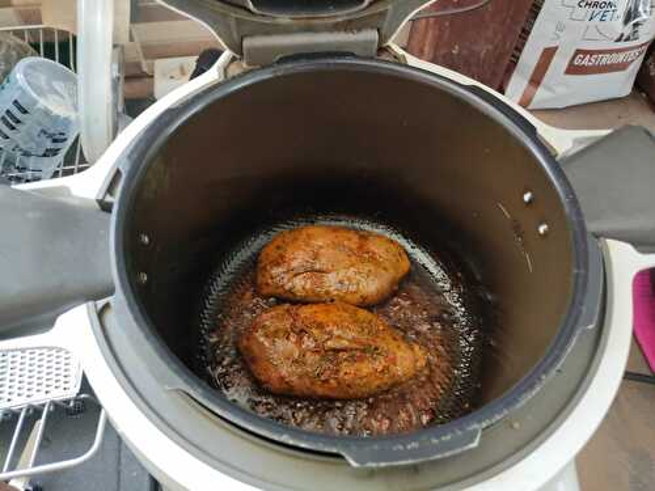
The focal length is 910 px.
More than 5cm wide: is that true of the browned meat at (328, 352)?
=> yes
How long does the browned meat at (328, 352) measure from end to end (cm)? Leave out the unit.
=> 14.0
